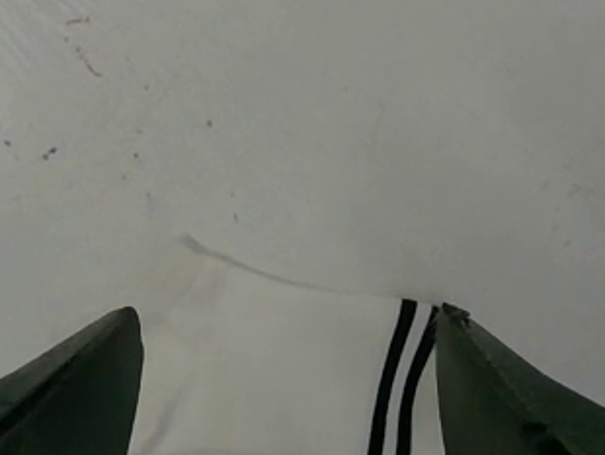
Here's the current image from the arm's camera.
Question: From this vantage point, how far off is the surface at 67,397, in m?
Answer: 0.107 m

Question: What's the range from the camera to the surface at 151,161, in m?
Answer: 0.307 m

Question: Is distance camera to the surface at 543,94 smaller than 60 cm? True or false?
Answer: true

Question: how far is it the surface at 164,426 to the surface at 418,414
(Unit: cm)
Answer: 10.9 cm

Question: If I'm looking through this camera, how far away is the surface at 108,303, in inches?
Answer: 12.4 in

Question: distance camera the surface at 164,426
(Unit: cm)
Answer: 32.4 cm

